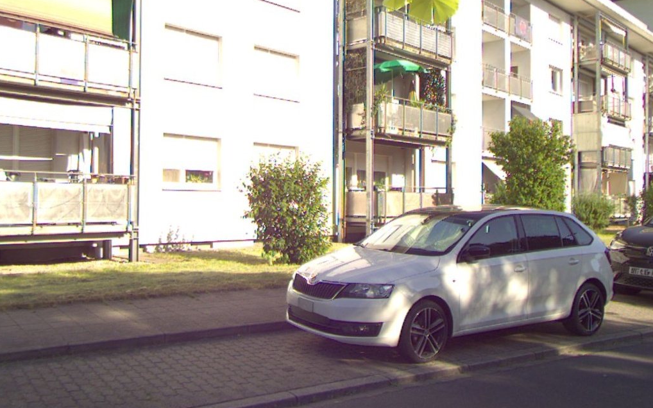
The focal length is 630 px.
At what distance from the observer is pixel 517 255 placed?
7134 mm

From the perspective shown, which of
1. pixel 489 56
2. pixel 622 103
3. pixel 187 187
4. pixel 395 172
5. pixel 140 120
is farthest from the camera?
pixel 622 103

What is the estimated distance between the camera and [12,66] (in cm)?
1111

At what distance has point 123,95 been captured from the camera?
1317 cm

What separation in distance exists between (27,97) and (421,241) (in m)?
9.82

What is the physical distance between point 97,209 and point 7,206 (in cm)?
188

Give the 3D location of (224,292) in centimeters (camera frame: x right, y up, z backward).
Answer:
(-142, -117, -869)

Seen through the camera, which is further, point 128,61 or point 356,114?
point 356,114

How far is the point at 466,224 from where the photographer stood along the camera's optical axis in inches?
273

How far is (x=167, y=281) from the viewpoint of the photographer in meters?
8.96

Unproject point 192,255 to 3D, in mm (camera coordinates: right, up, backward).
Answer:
(-2987, -1092, -13776)

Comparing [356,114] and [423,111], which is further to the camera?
[423,111]

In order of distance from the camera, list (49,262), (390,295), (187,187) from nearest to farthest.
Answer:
(390,295) → (49,262) → (187,187)

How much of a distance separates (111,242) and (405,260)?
10472mm

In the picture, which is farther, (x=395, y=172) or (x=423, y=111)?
(x=395, y=172)

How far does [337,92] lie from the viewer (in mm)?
20962

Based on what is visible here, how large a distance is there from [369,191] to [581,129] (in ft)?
69.4

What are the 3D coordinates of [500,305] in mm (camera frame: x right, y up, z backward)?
(1824, -1028, -6989)

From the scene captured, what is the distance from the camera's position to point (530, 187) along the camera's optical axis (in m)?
20.8

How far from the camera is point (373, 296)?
6059 mm

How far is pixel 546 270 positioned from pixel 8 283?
279 inches

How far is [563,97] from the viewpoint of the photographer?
3706 centimetres

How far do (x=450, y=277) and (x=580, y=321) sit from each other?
2.36 m
